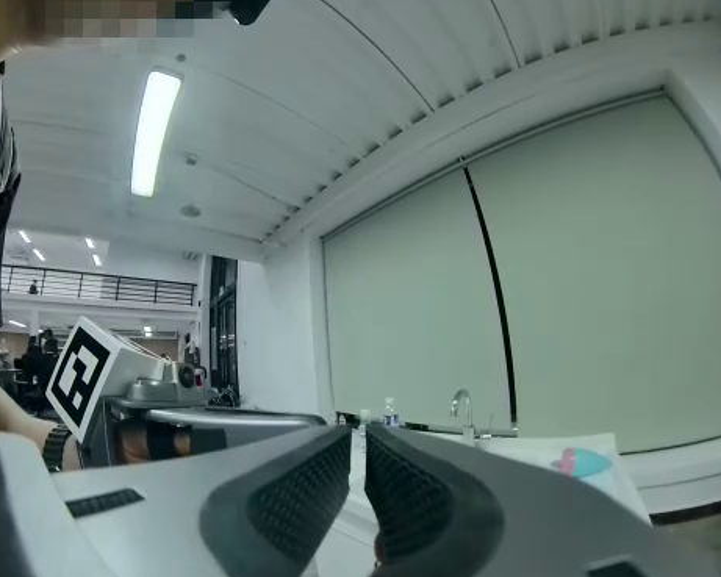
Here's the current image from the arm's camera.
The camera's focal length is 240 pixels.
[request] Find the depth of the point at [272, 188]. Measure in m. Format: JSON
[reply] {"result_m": 2.41}
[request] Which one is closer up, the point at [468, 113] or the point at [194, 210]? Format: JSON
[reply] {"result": "point at [468, 113]"}
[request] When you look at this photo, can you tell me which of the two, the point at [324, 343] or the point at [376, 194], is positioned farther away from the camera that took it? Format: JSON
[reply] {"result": "point at [324, 343]"}
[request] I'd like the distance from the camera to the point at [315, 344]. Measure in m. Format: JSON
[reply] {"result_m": 2.56}
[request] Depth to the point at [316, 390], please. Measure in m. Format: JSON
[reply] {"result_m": 2.41}
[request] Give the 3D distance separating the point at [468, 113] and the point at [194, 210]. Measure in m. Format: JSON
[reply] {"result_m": 2.56}
